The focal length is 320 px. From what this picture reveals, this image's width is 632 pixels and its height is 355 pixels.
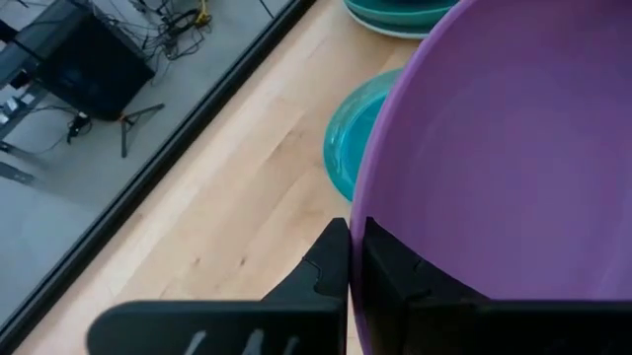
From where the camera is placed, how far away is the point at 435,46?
0.103 metres

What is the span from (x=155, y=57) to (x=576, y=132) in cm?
287.9

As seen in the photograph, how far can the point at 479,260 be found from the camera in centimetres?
12.7

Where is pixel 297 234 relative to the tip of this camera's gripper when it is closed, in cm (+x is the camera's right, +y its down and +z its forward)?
(-2.9, 2.9, 17.8)

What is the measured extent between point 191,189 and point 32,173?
279.2cm

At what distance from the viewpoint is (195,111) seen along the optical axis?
39.7cm

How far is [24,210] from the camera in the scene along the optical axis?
2.135 metres

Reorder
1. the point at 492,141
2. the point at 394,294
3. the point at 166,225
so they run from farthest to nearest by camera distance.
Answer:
the point at 166,225 > the point at 492,141 > the point at 394,294

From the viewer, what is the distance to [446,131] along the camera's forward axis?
0.118 m

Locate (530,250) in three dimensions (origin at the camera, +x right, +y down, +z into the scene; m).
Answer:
(0.089, 0.030, 0.134)

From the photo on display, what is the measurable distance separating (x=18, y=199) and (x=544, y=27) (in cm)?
305.4

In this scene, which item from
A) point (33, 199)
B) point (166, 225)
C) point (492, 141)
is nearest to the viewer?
point (492, 141)

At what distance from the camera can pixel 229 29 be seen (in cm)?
227.9

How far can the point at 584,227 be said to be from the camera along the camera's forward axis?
0.139m

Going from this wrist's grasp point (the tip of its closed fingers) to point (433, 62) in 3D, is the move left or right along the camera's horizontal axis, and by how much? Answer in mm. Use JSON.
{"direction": "right", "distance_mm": 28}

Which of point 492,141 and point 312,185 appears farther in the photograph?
point 312,185

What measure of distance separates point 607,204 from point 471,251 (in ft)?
0.230

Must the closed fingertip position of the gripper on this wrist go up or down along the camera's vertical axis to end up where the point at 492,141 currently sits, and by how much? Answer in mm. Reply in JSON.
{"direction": "up", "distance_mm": 34}

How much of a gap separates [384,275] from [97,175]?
95.92 inches

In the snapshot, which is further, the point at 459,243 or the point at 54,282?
the point at 54,282

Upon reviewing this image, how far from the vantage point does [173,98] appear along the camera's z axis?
6.998 ft

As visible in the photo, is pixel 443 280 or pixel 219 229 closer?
pixel 443 280

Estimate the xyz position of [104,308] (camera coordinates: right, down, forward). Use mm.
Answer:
(-222, 132, 327)

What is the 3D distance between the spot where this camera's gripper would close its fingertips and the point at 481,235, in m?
0.058

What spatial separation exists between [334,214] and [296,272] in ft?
0.713

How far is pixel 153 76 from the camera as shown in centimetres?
235.0

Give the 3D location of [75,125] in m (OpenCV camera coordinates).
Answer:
(-1.844, -0.419, 2.401)
